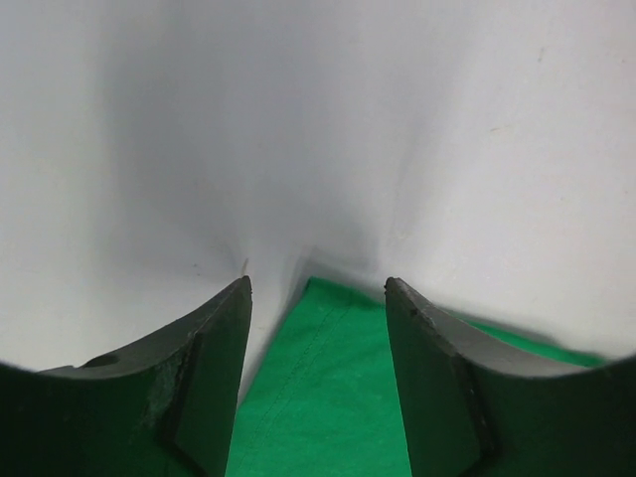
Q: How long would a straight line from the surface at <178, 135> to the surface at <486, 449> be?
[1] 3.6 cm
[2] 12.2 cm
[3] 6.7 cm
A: 2
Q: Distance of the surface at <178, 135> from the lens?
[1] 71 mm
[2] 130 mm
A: 2
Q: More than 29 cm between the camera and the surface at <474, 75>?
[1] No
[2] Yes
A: 1
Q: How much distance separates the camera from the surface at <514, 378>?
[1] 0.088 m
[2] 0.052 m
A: 2
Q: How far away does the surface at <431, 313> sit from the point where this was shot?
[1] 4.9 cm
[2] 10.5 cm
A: 2
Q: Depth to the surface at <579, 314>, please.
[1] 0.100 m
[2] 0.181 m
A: 2
